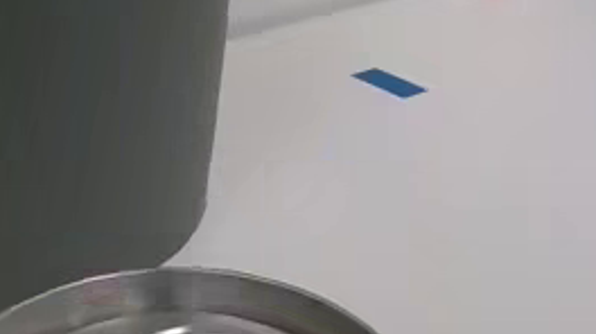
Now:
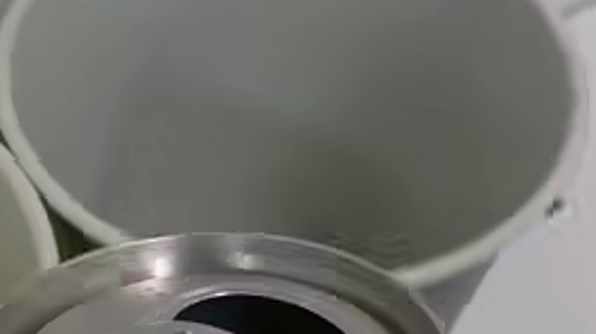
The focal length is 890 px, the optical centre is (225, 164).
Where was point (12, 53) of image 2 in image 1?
out of view
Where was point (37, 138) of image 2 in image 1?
out of view
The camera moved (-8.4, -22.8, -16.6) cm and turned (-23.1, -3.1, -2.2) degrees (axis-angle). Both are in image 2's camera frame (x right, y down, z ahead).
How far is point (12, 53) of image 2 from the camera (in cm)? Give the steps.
In image 1: out of view, so can't triangulate
Depth by eye: about 31.8 cm
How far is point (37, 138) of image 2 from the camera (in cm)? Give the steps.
In image 1: out of view, so can't triangulate
Depth by eye: about 32.3 cm
